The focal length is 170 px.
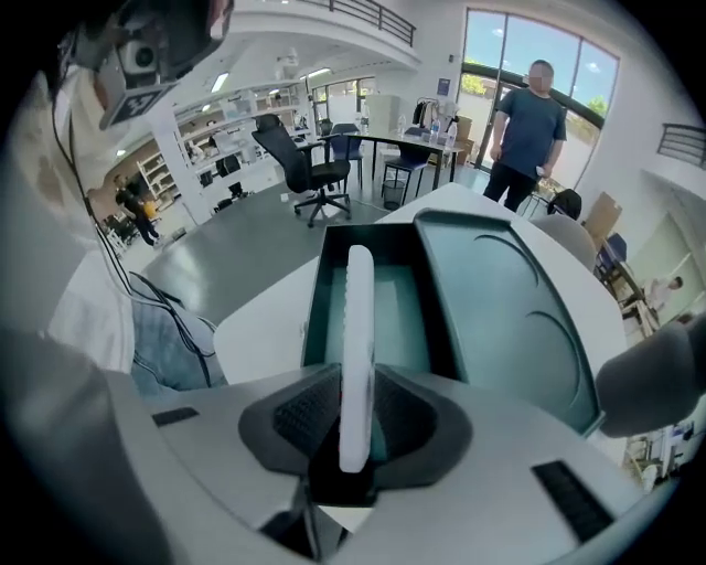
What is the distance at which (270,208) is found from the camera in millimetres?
1840

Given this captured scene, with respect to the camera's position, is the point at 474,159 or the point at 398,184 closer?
the point at 398,184

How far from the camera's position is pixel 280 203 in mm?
1893

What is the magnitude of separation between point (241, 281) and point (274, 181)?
2.29m

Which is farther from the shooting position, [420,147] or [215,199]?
[215,199]

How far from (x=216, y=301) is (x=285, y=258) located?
0.65 metres

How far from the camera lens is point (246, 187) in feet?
7.19

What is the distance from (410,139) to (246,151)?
8.230 feet

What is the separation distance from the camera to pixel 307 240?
143.9 cm

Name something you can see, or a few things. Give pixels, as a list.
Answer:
- remote control (359, 320)
- person (527, 128)
- container (403, 316)

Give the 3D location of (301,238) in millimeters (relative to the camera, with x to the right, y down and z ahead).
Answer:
(-505, -397, 1451)

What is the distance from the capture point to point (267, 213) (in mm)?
1763

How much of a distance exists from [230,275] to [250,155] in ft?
7.51

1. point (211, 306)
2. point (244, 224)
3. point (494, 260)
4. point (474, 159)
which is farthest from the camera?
point (474, 159)

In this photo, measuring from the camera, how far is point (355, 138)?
54.13 inches

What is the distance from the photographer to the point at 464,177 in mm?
2765

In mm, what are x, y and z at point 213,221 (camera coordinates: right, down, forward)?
(-1943, -829, 1773)

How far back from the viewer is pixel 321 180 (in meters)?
1.28
